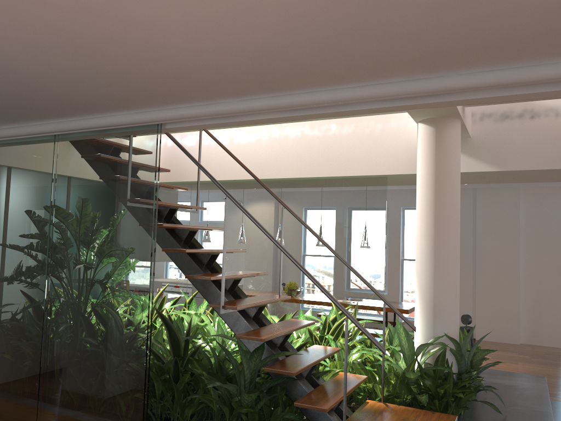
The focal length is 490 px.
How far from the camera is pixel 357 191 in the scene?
4.97 metres

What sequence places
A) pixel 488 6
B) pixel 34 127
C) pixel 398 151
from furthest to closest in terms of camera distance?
pixel 398 151 > pixel 34 127 > pixel 488 6

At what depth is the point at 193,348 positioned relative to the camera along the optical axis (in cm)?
374

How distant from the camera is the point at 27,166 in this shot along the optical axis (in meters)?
3.51

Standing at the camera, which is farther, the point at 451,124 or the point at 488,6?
the point at 451,124

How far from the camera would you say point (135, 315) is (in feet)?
9.71

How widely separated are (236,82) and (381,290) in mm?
3051

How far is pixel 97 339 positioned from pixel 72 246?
0.64 metres

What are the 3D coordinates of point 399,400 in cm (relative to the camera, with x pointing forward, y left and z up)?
(329, -81, -129)

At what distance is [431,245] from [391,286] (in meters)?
5.86

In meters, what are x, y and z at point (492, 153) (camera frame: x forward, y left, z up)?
(4.28, -1.87, 0.50)

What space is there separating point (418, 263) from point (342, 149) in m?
1.62

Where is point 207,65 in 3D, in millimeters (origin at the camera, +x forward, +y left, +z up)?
(2138, 319, 638)

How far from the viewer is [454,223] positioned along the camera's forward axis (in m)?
3.67

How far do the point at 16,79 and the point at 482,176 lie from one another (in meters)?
3.93

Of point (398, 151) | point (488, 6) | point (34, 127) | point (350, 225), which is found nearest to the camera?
point (488, 6)

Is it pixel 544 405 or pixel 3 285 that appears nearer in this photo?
pixel 3 285

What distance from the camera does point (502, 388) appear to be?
4.24 m

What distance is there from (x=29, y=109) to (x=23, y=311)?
4.67 ft

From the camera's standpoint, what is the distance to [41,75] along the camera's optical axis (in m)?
2.34

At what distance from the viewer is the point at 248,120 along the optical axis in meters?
2.77

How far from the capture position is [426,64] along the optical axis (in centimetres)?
204
